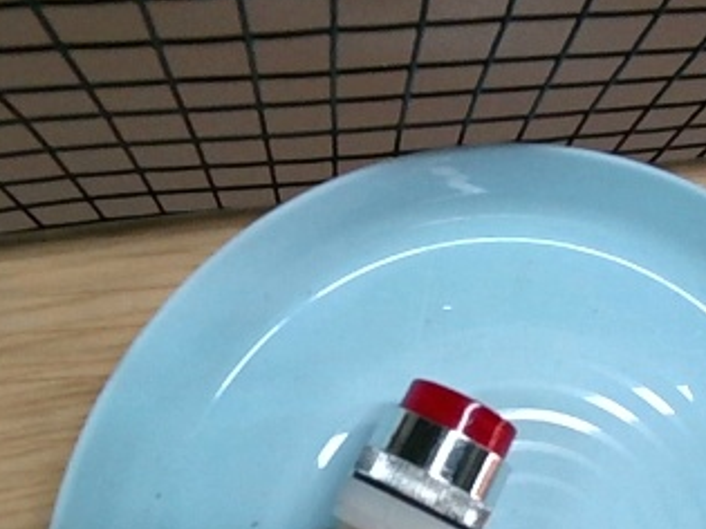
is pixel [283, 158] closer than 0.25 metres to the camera Yes
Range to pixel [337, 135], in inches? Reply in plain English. The distance between the lens and pixel [337, 135] is 6.8 inches.
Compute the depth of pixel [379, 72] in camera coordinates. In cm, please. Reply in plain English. Pixel [379, 72] is at a depth of 15.0 centimetres.
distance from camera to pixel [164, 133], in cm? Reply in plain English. Relative to the camera, pixel [164, 133] sits at a depth of 16.6 centimetres.
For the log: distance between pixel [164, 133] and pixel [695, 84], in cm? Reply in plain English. Between pixel [164, 133] and pixel [695, 84], the distance is 10.2 centimetres.
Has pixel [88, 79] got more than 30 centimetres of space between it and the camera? No
